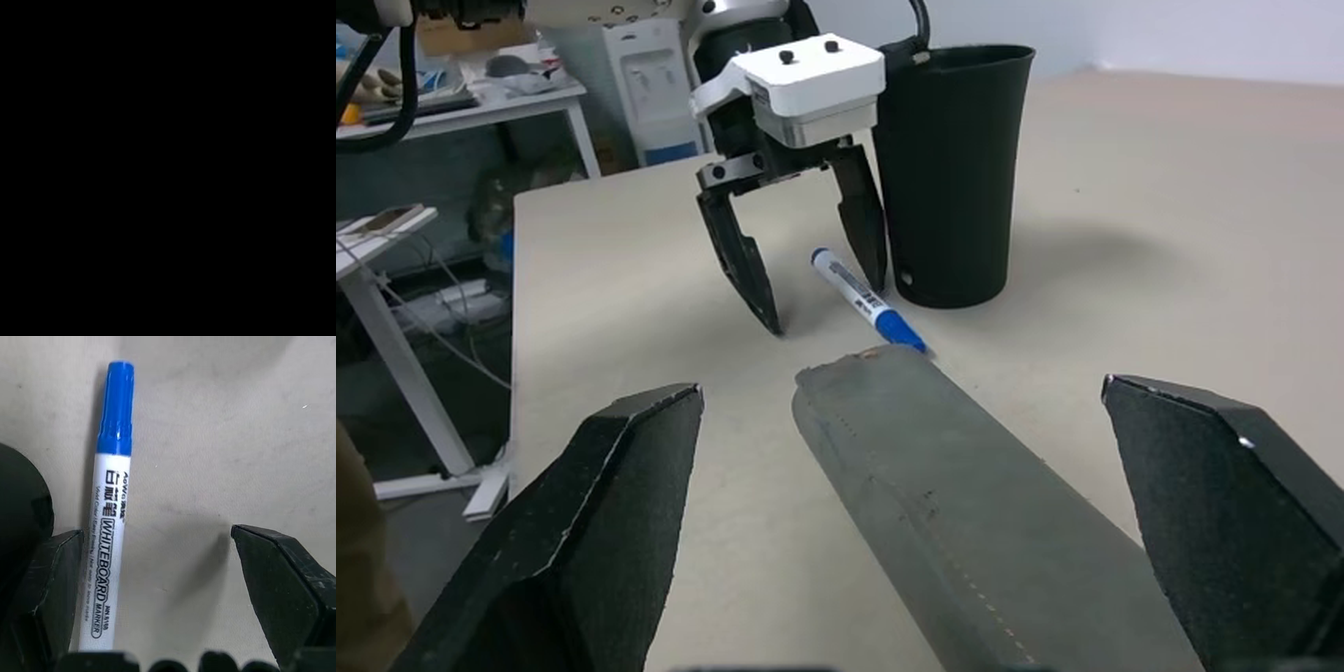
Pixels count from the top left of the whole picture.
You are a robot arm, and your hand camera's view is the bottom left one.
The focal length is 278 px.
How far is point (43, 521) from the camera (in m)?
0.102
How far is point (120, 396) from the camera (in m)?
0.097
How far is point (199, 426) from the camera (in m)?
0.103
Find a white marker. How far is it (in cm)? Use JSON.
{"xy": [108, 525], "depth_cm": 10.4}
